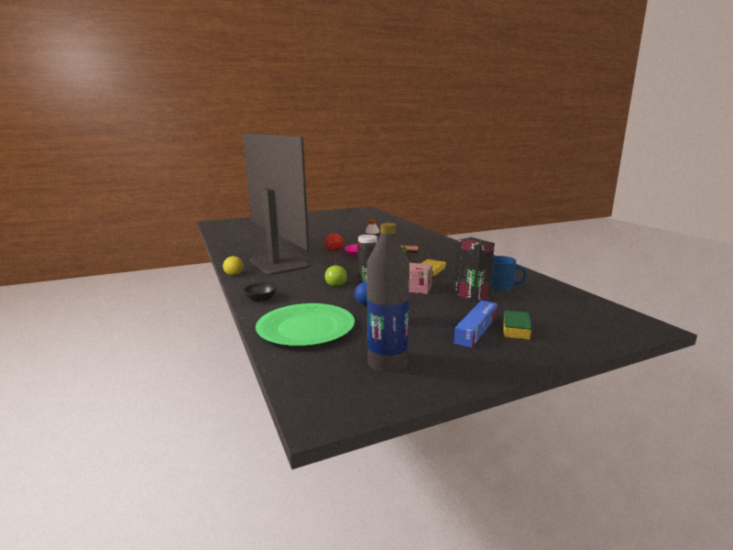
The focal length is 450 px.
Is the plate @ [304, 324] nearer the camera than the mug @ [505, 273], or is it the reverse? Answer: plate
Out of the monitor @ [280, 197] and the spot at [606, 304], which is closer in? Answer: spot at [606, 304]
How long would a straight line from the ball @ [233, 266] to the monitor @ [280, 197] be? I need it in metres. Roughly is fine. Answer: 0.3
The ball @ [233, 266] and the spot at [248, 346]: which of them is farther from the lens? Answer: ball @ [233, 266]
